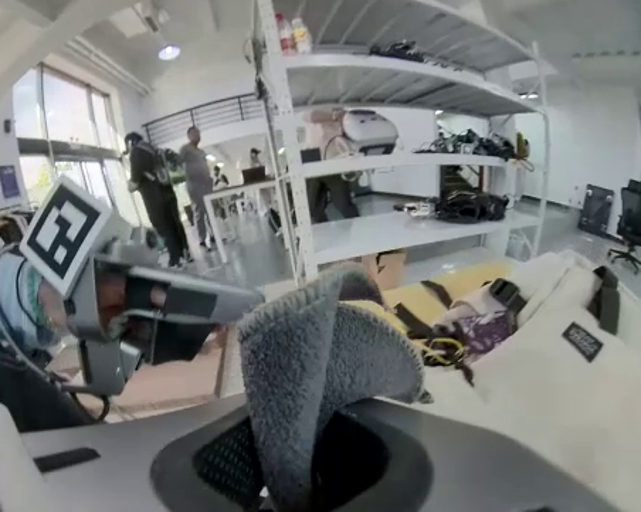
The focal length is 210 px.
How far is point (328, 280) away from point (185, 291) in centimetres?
11.4

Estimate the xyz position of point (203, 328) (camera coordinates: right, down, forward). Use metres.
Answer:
(-0.104, 0.063, 0.166)

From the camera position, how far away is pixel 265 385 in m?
0.058

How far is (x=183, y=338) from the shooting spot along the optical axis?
0.161m

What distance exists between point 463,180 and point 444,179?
59.4cm

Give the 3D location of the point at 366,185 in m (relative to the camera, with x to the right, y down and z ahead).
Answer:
(1.176, -1.807, 5.386)

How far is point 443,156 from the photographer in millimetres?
952

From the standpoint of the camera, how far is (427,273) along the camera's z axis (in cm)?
165.7

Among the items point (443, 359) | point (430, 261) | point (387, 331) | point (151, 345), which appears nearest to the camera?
point (387, 331)

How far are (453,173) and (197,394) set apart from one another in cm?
499.9

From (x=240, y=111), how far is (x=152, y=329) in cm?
585.4

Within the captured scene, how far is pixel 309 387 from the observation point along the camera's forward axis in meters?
0.061

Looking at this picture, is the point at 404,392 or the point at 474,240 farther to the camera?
the point at 474,240

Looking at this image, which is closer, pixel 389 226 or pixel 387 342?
pixel 387 342

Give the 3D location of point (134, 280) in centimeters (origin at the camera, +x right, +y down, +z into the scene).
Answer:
(-12.8, 1.3, 11.6)

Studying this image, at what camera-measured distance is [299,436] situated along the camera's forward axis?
0.060 m

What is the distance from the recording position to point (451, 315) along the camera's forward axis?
28.1cm

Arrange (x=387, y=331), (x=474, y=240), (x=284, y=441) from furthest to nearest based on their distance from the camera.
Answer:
(x=474, y=240), (x=387, y=331), (x=284, y=441)

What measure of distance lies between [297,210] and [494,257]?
6.534ft

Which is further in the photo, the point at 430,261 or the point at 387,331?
the point at 430,261

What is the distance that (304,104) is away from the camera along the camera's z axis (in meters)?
1.221

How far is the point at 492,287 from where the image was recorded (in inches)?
9.93
